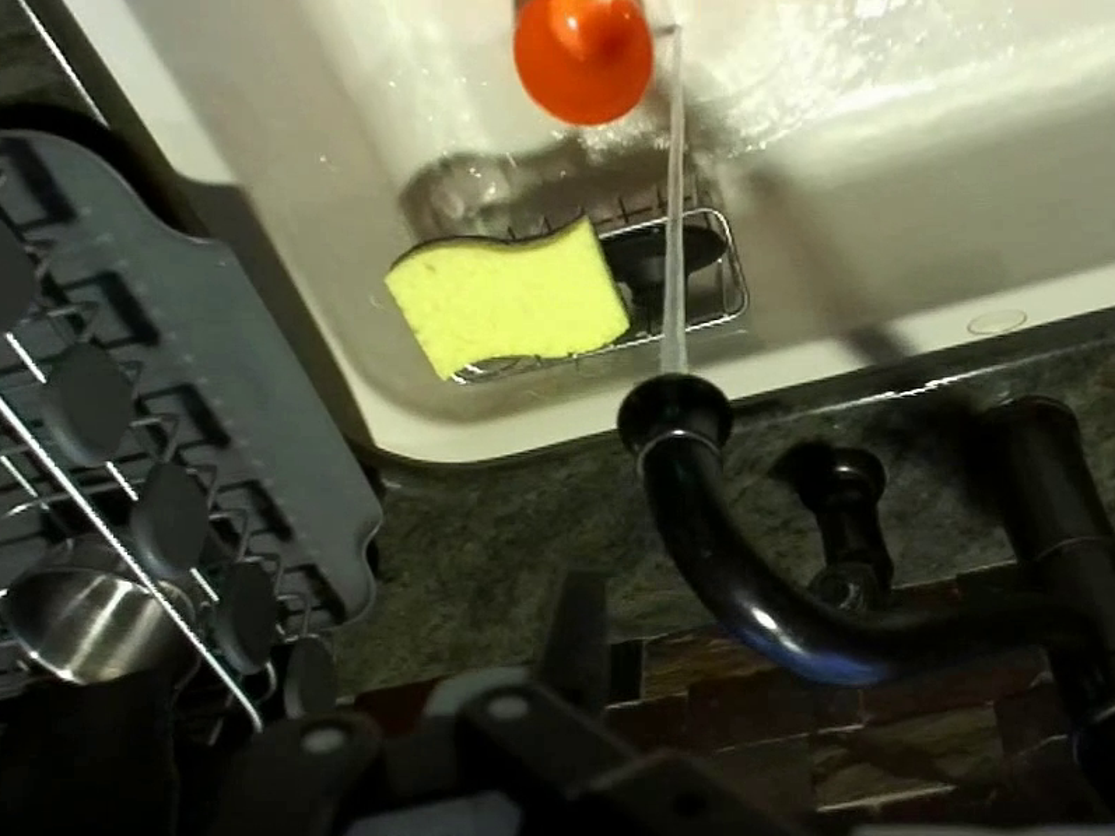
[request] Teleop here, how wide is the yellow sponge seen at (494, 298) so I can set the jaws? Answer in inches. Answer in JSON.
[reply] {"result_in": 2.6}
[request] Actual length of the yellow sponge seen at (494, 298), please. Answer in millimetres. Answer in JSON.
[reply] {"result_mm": 116}
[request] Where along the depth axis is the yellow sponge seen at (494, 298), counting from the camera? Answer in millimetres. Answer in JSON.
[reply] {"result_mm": 556}
